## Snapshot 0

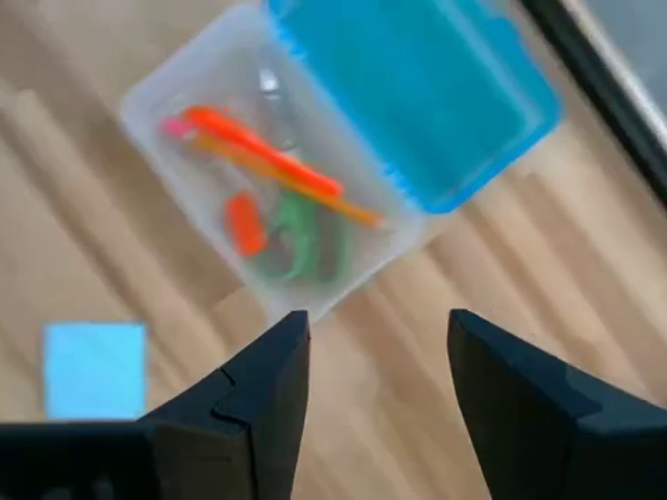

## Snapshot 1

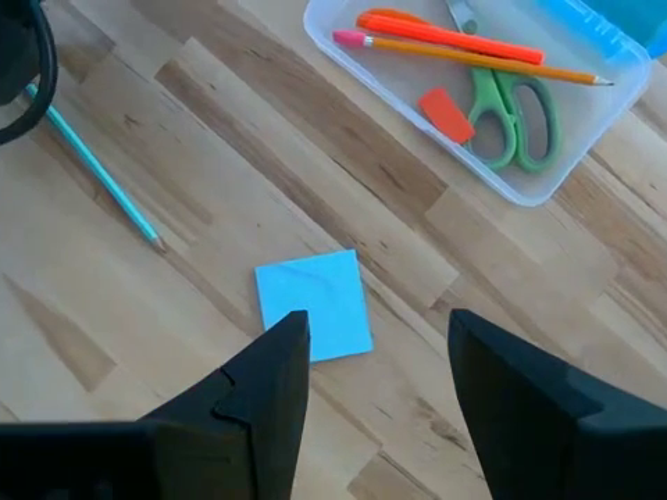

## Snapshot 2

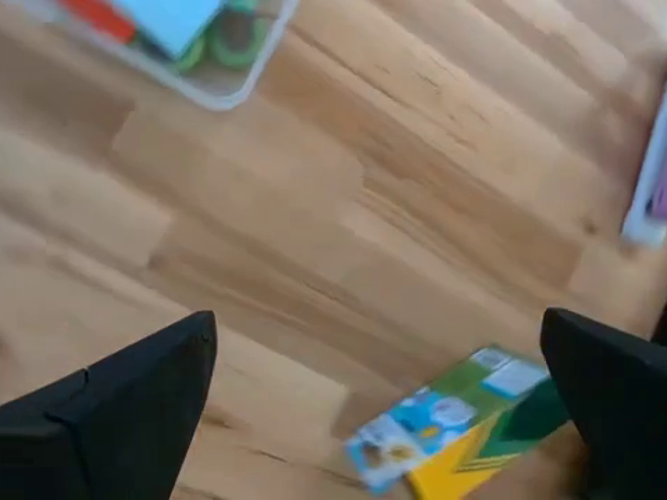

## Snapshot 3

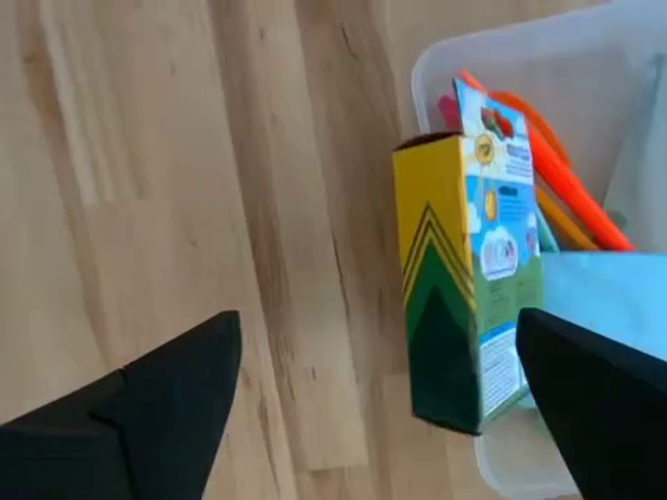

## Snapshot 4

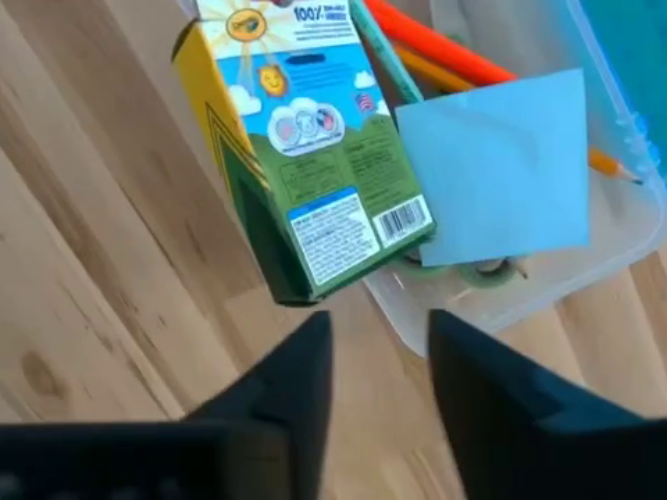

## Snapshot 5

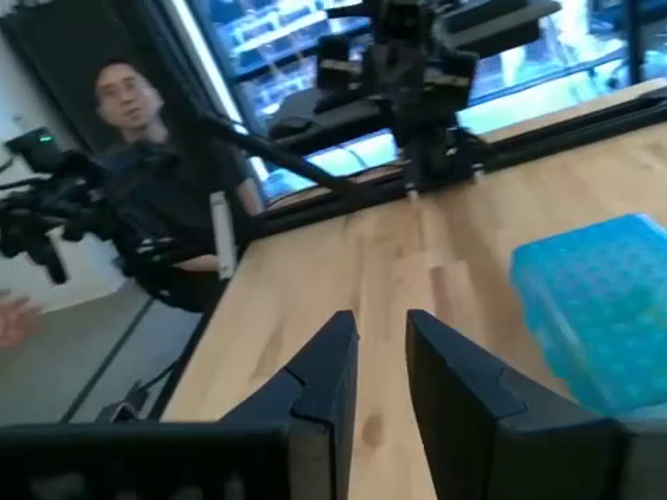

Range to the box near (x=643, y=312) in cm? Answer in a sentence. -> The image puts the box near (x=643, y=312) at a depth of 31.5 cm.
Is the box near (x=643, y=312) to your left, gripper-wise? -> No.
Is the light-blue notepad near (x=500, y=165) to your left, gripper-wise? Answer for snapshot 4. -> No.
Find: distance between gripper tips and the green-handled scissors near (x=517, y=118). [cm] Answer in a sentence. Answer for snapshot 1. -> The green-handled scissors near (x=517, y=118) sit 27.4 cm from the gripper's fingertips.
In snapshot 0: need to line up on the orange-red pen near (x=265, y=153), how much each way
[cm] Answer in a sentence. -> The sideways and vertical offset from the gripper's axis to the orange-red pen near (x=265, y=153) is 7.0 cm to the left and 0.4 cm up.
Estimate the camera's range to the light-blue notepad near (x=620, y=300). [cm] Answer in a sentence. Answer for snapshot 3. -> Relative to the camera, the light-blue notepad near (x=620, y=300) sits at a depth of 20.1 cm.
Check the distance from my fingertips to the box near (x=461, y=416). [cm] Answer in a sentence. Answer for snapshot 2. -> The Euclidean distance from the gripper fingertips to the box near (x=461, y=416) is 16.1 cm.
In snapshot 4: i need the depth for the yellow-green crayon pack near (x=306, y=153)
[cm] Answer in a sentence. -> The distance from the camera to the yellow-green crayon pack near (x=306, y=153) is 15.6 cm.
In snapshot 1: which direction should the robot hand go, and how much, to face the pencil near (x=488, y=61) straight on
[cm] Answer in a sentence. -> The planar move that aligns the end effector with the pencil near (x=488, y=61) is 9.6 cm to the right and 7.0 cm up.
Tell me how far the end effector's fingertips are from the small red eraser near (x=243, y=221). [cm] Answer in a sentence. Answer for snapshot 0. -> The small red eraser near (x=243, y=221) lies roughly 27.0 cm from the fingertips.
